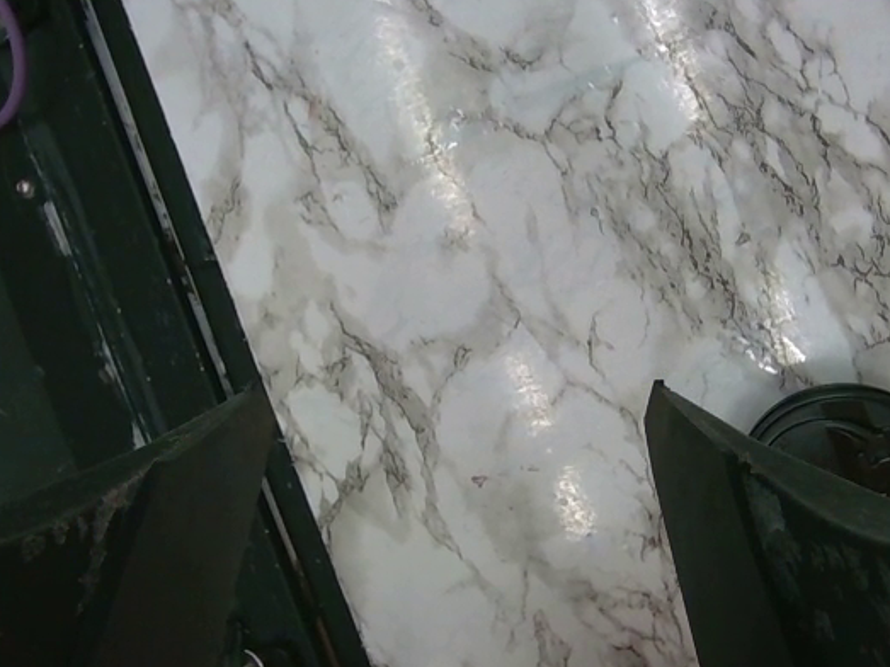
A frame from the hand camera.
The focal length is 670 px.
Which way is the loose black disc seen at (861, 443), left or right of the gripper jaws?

Right.

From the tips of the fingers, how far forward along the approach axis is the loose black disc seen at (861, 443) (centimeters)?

6.4 centimetres.

